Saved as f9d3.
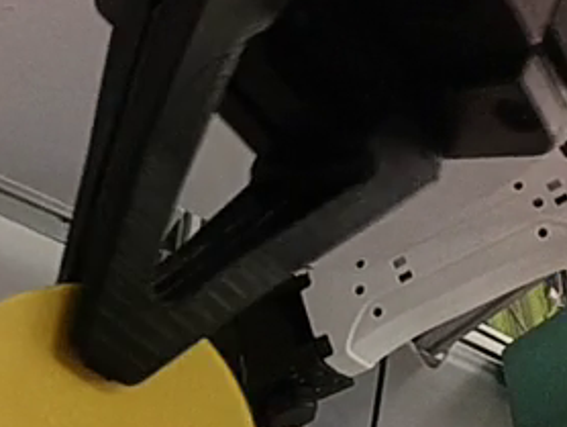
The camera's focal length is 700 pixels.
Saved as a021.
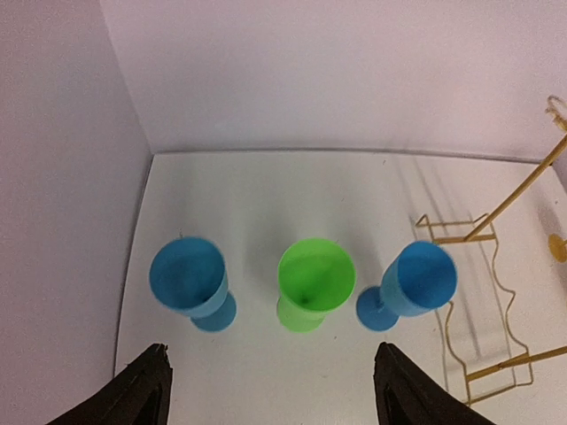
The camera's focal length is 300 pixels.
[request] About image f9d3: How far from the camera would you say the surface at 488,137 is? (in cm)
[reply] About 13.1 centimetres.
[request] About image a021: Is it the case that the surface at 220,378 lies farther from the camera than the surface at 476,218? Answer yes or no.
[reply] no
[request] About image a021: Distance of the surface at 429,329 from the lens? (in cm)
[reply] 42.0 centimetres, roughly.
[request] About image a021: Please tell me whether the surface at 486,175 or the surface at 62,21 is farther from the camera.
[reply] The surface at 486,175, by depth.
